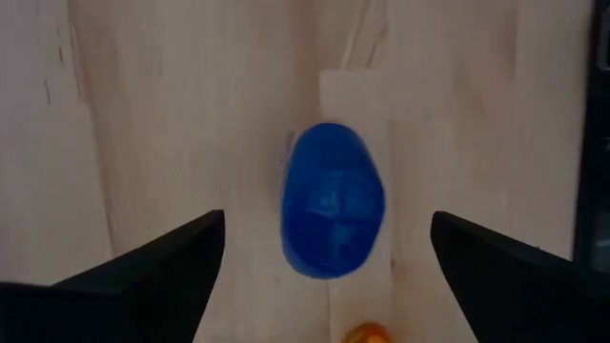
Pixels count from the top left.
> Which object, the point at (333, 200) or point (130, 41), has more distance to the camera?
point (130, 41)
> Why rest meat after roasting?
Resting lets the juices settle back through the meat, so less runs out when it is cut.
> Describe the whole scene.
The camera looks down at a pale wooden surface with a glossy blue, egg-shaped object near the middle. Two dark gripper fingers reach in from the lower left and lower right, and a small orange object is partly visible at the bottom edge. Something black runs along the right side.
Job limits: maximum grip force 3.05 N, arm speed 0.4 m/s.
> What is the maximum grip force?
The maximum grip force is 3.05 N.
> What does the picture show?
A shiny blue rounded object sits on a light wooden surface between two dark gripper fingers.
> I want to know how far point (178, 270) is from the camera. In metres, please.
0.073
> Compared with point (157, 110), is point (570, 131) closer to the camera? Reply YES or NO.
NO
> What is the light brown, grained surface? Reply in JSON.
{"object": "wooden surface"}
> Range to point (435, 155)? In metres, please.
0.217
